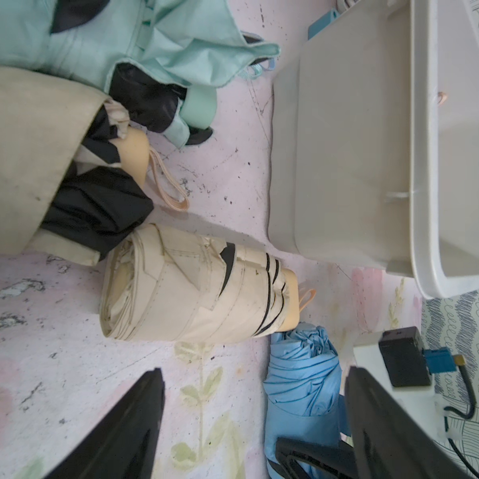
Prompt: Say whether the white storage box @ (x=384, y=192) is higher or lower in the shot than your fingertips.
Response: higher

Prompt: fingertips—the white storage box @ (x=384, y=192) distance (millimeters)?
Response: 121

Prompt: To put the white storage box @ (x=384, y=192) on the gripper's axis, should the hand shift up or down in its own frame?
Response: up

